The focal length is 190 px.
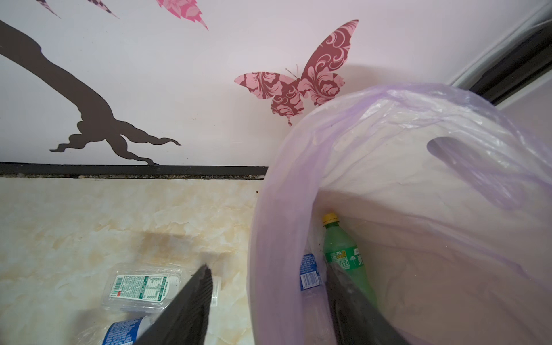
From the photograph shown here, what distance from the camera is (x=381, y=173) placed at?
0.256m

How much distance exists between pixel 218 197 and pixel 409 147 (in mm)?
342

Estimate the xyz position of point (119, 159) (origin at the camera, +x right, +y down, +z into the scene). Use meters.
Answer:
(-0.326, -0.008, 0.425)

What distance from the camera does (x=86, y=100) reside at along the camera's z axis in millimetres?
308

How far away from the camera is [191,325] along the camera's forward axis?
7.2 cm

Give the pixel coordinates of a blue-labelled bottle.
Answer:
[309,272]

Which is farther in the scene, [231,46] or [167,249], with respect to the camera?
[167,249]

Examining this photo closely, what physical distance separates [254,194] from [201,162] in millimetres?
147

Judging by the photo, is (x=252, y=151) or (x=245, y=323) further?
(x=252, y=151)

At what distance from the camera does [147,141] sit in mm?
395

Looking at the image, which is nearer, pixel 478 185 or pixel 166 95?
pixel 478 185

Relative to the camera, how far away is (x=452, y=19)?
233 millimetres

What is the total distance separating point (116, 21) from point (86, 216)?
13.19 inches

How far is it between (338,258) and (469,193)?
0.540ft

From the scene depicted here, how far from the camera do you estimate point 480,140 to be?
0.178 m

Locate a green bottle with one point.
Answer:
(343, 254)

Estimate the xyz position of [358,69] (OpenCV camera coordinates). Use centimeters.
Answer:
(13.5, -13.2, 29.0)

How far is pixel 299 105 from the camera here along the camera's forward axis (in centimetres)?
34.7

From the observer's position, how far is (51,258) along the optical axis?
333mm
